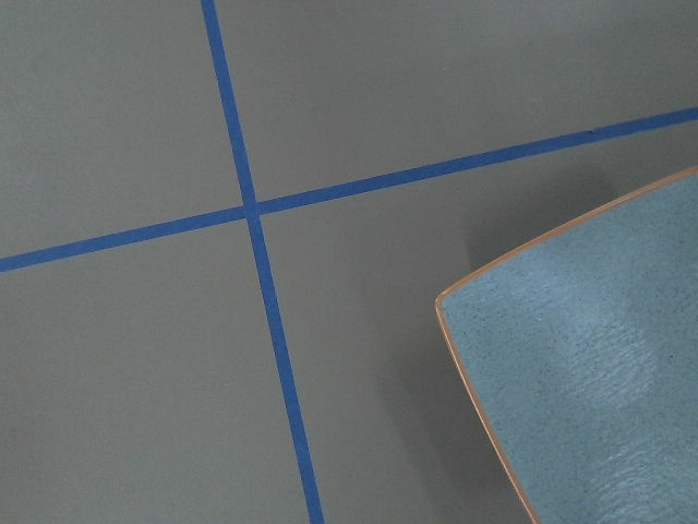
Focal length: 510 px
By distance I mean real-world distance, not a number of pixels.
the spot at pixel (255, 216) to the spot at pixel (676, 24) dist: 365mm
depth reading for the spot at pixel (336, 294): 386mm
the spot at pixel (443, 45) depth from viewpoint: 396mm
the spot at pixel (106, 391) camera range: 381mm
